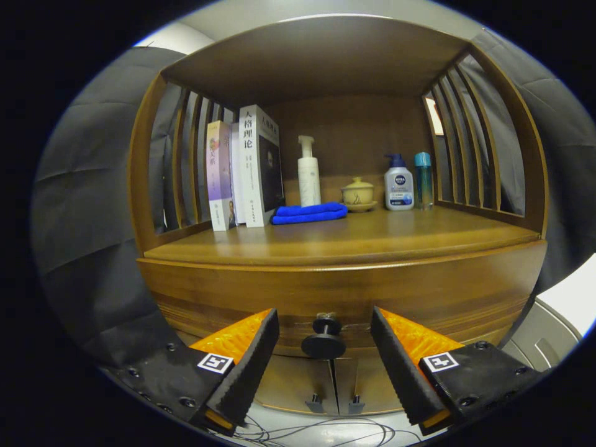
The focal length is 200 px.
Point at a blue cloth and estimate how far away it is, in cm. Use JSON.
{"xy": [327, 212], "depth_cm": 34.9}
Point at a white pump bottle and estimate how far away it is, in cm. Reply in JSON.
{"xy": [308, 162], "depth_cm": 38.6}
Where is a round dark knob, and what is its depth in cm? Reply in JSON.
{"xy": [321, 345], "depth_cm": 12.5}
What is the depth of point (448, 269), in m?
0.146
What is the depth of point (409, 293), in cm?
15.3
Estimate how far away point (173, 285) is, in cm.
18.0
